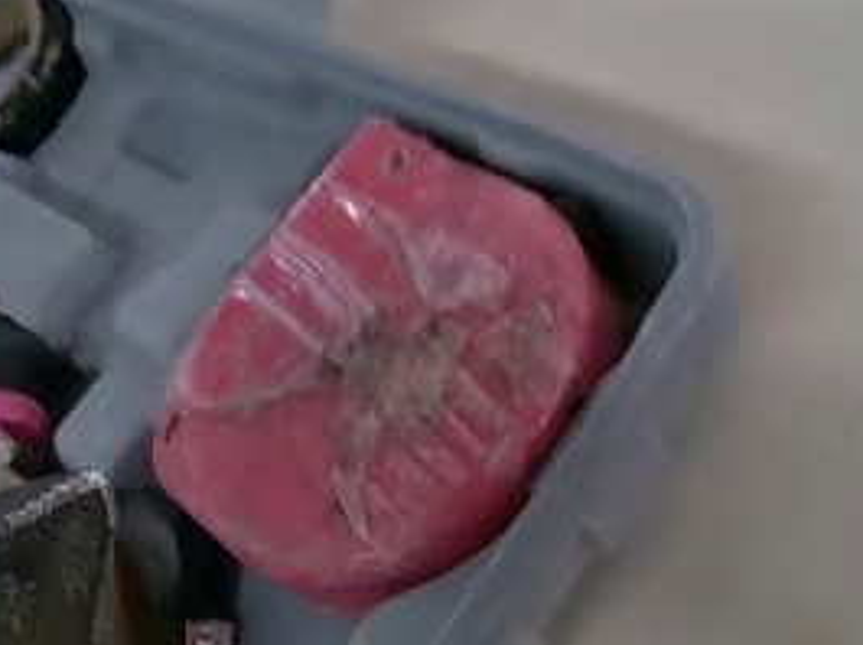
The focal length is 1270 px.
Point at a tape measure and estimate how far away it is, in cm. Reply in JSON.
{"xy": [379, 356], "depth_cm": 15.5}
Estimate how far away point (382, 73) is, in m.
0.18
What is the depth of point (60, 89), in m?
0.23
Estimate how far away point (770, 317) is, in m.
0.15
